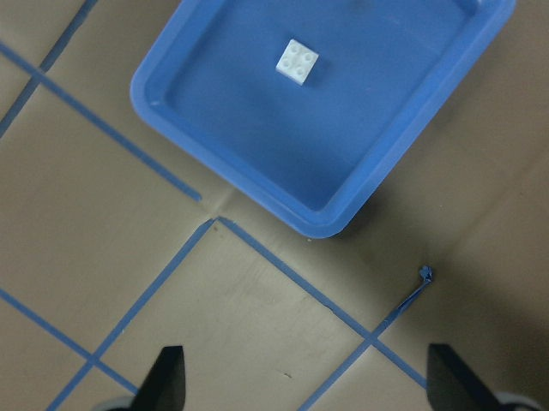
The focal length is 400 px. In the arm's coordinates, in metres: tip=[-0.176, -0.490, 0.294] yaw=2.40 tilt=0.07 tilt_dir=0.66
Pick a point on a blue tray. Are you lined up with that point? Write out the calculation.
Blue tray: pixel (310, 149)
Where the gripper would land: (291, 219)
Offset right in the picture ≈ 0.022 m
Offset up in the picture ≈ 0.071 m
Picture right, in the arm's axes = (cos(yaw), sin(yaw)) = (cos(2.40), sin(2.40)) = (-0.737, 0.675)
Picture up, in the arm's axes = (-sin(yaw), cos(yaw)) = (-0.675, -0.737)
Move = offset right × picture right + offset up × picture up = 0.022 × (-0.737, 0.675) + 0.071 × (-0.675, -0.737) = (-0.064, -0.037) m
Goal = tip + move = (-0.176, -0.490) + (-0.064, -0.037) = (-0.240, -0.527) m
Length of the move = √((-0.064)² + (-0.037)²) = 0.074 m
Lined up (within 0.02 m)? 0.074 ≥ 0.02, so no
